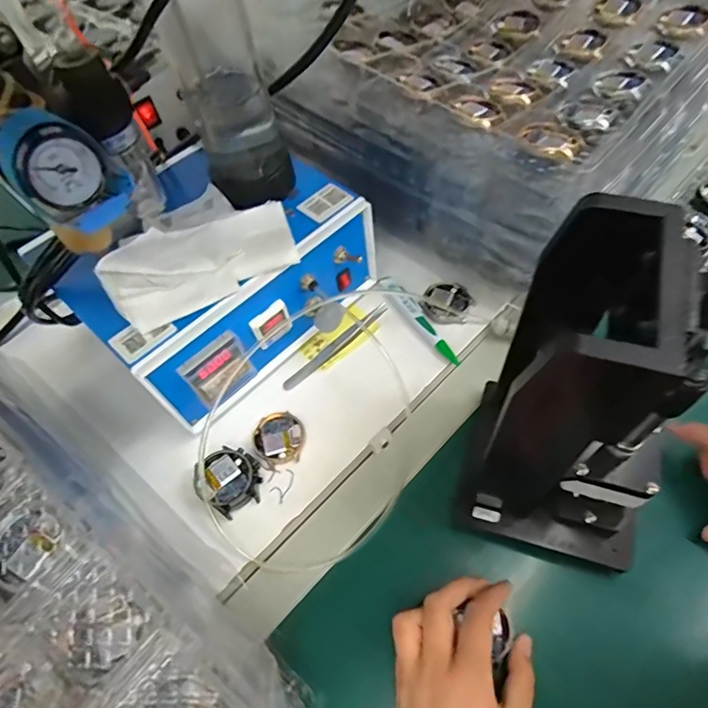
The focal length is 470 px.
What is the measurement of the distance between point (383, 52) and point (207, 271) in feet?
0.88

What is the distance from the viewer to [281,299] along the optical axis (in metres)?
0.40

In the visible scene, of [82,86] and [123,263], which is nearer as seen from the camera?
[82,86]

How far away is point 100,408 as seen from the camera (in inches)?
17.69

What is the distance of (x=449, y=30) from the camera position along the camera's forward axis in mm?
497

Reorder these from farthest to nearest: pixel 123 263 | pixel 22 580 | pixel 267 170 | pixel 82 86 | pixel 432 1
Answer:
pixel 432 1
pixel 267 170
pixel 123 263
pixel 82 86
pixel 22 580

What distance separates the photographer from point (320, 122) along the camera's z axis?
1.549 ft

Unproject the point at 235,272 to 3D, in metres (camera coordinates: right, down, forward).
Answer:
(-0.087, -0.058, 0.358)

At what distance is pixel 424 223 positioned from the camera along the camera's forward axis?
46.7 cm

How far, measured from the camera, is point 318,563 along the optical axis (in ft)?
1.17

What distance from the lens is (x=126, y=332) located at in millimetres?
345

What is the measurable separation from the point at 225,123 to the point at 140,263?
0.13 m

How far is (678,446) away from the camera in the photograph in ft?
1.22

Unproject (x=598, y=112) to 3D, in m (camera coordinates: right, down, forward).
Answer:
(0.197, -0.192, 0.382)

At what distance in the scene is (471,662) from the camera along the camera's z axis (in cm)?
27.6

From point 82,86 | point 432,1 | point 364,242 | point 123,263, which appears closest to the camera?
point 82,86

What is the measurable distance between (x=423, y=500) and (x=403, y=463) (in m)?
0.04

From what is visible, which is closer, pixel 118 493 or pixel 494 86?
pixel 118 493

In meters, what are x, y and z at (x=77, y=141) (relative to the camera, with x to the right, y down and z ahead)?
(-0.149, -0.114, 0.276)

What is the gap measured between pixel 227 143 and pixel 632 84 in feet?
1.10

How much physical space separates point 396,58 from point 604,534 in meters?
0.44

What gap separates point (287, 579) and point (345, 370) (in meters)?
0.19

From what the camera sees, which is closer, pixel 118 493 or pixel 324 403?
pixel 118 493
